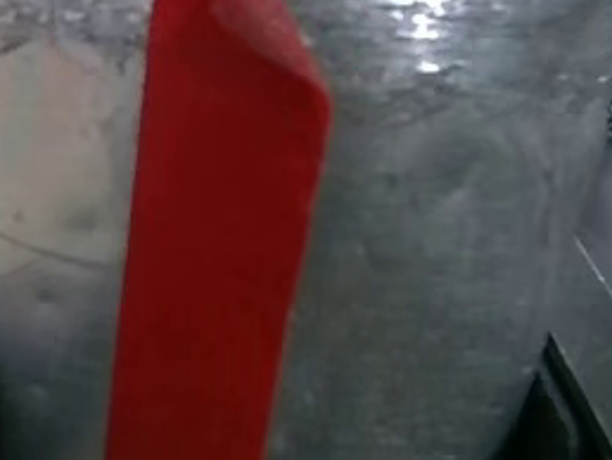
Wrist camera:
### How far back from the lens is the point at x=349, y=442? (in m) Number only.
0.064

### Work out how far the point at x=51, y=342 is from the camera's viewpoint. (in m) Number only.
0.061

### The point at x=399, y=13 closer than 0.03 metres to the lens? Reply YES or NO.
NO

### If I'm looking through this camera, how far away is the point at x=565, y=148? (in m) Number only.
0.065

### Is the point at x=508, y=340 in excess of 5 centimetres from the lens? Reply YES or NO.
YES

